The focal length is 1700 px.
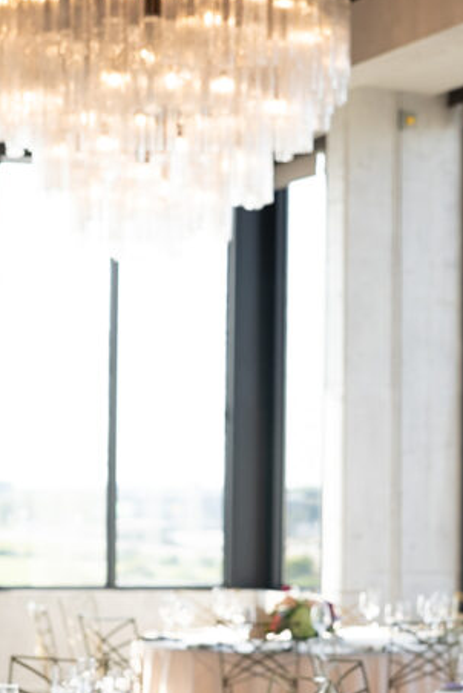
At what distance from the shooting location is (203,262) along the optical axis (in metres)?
13.8

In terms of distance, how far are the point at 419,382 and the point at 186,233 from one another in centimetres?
356

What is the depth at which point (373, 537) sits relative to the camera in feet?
38.8

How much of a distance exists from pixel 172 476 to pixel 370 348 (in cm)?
259

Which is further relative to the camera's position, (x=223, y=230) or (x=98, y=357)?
(x=98, y=357)

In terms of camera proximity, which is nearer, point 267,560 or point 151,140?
point 151,140

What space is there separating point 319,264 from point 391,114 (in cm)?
149

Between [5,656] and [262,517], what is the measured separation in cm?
237

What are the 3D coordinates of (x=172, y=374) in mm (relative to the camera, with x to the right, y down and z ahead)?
(-479, 231, 13796)

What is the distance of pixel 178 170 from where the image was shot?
338 inches

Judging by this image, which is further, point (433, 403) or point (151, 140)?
point (433, 403)

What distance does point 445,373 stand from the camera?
12.1 meters

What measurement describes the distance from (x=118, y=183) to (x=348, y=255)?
347cm

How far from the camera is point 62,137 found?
851 centimetres

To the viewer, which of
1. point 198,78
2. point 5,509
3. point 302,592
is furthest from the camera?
point 5,509

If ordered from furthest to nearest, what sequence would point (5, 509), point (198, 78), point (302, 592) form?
point (5, 509) → point (302, 592) → point (198, 78)

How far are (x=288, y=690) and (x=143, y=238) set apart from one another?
2448 mm

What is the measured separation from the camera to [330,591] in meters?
11.7

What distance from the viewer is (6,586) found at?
13.4 m

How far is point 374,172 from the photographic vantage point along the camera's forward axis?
12.0 m

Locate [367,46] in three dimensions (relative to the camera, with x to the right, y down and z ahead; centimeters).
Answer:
(84, -184, 1065)

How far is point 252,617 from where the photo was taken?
11485 mm

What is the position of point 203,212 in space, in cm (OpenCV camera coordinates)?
(-15, -69, 883)
